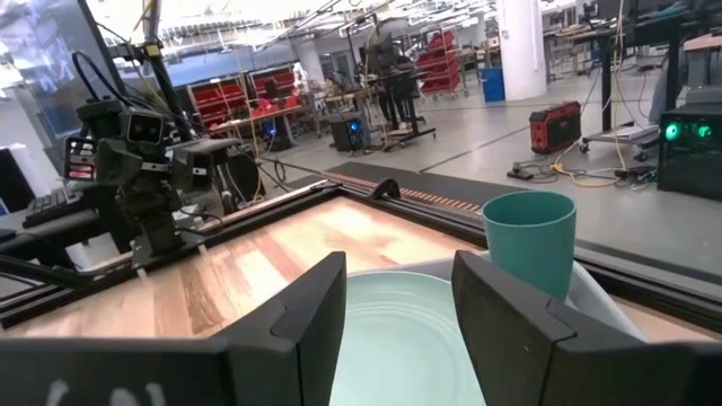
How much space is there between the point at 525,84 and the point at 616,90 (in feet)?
5.390

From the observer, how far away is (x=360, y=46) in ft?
16.084

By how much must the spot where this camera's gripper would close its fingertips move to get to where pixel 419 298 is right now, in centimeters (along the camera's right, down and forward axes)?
(4.9, 8.5, 30.2)

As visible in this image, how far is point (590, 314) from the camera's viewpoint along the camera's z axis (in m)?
0.320

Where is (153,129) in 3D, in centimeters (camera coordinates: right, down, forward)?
(-31.6, -11.5, 54.1)

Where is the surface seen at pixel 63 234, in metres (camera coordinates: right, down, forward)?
(-0.828, 0.076, 0.989)

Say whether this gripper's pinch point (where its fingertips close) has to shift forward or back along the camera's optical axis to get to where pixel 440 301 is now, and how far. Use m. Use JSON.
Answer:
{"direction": "forward", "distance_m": 0.286}

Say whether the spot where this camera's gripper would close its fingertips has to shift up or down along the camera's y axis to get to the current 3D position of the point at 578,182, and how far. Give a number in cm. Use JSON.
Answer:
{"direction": "up", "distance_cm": 18.6}

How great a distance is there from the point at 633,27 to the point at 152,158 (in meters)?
3.240

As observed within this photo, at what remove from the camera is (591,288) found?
1.080 feet

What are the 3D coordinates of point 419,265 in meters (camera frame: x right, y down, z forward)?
(0.065, 0.072, 0.445)

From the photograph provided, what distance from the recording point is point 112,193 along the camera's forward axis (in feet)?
3.472

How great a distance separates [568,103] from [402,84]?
82.43 inches

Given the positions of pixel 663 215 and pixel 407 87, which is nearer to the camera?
pixel 663 215

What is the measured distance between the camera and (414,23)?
4886 mm

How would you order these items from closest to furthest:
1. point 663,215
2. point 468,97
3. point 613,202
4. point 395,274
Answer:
point 395,274, point 663,215, point 613,202, point 468,97

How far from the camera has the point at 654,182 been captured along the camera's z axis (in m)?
2.285

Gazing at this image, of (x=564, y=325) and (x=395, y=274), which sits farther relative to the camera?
(x=395, y=274)

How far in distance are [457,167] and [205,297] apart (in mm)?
3119

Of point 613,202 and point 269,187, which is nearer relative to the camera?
point 613,202

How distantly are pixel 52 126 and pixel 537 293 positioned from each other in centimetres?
179.7

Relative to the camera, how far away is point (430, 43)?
4884 mm

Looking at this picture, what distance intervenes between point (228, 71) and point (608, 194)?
14.301ft

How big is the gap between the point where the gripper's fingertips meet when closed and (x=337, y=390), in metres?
0.248

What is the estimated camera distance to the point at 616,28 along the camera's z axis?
256.3 centimetres

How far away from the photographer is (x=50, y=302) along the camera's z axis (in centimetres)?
60.9

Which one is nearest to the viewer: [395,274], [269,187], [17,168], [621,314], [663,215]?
[621,314]
